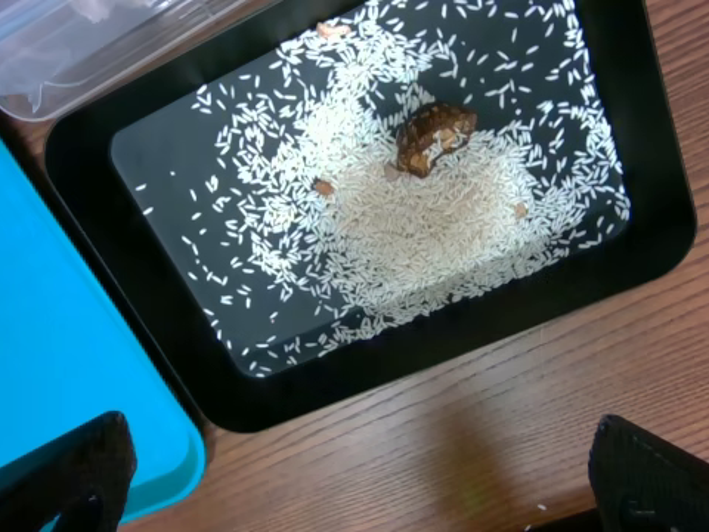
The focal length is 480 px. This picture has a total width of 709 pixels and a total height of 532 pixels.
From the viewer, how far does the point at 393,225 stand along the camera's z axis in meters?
0.266

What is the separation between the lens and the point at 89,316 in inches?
11.46

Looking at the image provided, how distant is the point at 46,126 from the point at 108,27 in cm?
7.5

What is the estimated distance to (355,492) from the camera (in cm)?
33.3

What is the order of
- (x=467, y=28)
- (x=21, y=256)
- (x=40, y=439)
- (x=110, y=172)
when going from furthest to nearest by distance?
(x=40, y=439)
(x=21, y=256)
(x=110, y=172)
(x=467, y=28)

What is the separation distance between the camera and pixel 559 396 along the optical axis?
30.4 centimetres

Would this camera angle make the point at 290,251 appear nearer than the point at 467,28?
No

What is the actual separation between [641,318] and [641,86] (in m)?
0.138

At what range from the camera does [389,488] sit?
0.332 meters

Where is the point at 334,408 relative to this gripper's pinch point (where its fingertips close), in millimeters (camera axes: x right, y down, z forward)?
(-14, 58, 216)

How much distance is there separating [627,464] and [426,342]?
0.195 m

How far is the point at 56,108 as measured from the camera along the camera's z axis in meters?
0.245

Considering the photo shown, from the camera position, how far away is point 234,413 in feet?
0.913

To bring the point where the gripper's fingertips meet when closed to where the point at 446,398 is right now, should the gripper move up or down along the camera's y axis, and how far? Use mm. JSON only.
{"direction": "down", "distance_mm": 50}

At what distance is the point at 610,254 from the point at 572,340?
0.059m

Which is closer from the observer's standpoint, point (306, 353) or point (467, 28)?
point (467, 28)

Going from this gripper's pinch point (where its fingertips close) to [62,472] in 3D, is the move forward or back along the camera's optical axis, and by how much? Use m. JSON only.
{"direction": "back", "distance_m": 0.020}

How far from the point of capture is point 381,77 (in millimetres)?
242

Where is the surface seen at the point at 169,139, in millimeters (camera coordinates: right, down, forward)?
(-99, -67, 255)

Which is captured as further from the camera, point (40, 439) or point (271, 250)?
point (40, 439)

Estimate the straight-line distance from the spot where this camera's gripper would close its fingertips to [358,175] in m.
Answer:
0.183

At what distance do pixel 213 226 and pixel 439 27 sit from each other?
0.158 metres

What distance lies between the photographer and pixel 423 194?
0.260 meters

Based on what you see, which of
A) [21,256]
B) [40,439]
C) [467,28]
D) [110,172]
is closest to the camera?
[467,28]

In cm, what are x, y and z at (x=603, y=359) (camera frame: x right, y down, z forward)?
(15.5, 5.8, 29.5)

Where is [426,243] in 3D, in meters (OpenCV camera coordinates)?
(0.040, -0.013, 0.269)

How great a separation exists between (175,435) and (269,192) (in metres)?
0.178
